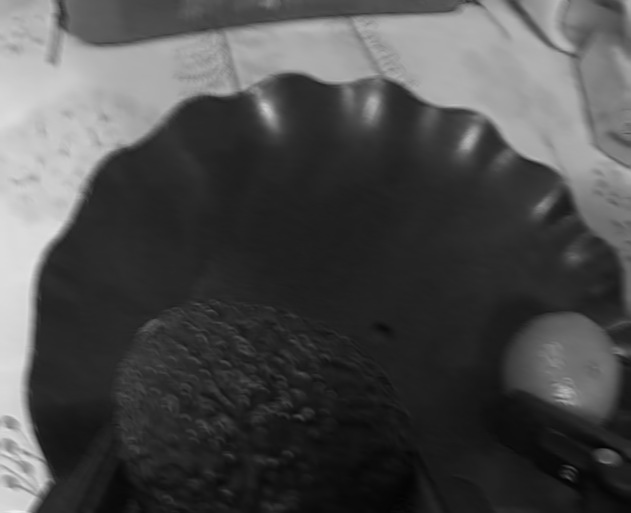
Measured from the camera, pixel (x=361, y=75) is 26.6 cm away.
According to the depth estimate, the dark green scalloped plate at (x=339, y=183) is 21.1 cm from the camera.
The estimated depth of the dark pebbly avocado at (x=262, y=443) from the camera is 7.6 cm.
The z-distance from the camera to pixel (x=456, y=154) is 22.3 cm.
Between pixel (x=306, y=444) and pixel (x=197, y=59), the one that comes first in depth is pixel (x=306, y=444).
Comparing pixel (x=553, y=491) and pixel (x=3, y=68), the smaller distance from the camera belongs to pixel (x=553, y=491).
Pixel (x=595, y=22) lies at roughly 29.9 cm from the camera.
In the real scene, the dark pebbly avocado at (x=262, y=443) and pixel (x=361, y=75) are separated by 23.5 cm, point to point.
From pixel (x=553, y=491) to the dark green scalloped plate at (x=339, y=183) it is 15.4 cm.
